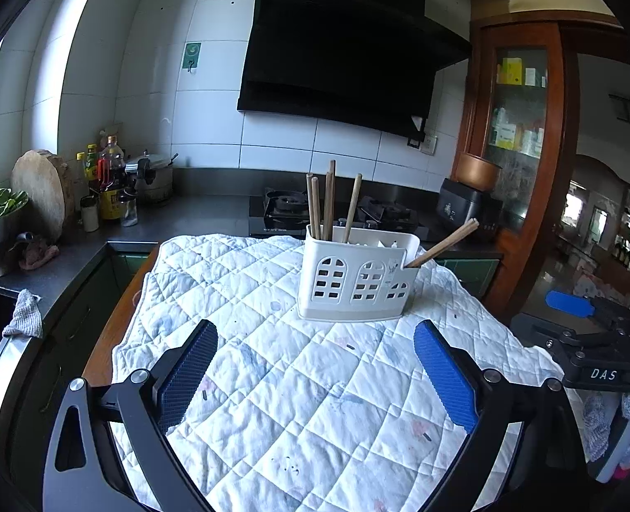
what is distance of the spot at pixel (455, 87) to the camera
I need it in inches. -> Approximately 41.5 inches.
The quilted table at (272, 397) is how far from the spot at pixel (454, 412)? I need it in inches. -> Approximately 9.9 inches.
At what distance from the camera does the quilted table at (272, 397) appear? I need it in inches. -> Approximately 10.5 inches.
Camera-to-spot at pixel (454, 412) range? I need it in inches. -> Approximately 2.6 inches.
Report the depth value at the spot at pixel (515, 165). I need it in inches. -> Approximately 36.4 inches.
